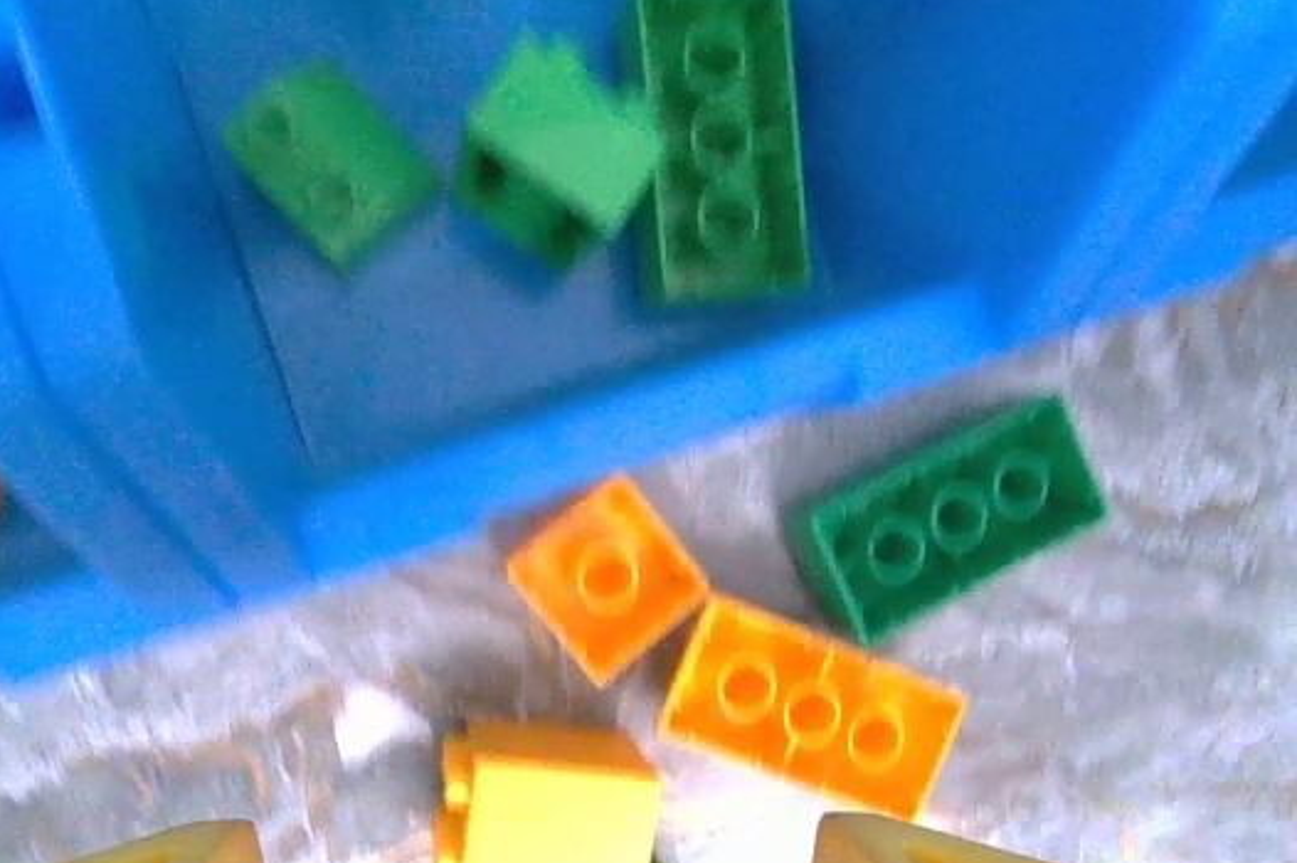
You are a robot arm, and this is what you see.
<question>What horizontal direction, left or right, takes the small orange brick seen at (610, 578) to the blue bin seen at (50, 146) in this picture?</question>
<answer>left</answer>
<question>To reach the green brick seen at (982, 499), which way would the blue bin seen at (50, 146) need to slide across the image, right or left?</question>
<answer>right</answer>
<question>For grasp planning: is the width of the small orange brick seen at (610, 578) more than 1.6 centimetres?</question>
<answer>yes</answer>
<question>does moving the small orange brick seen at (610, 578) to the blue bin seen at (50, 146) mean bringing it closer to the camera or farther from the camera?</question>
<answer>closer</answer>
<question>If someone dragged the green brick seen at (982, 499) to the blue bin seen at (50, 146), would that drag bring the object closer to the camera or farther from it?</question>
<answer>closer</answer>
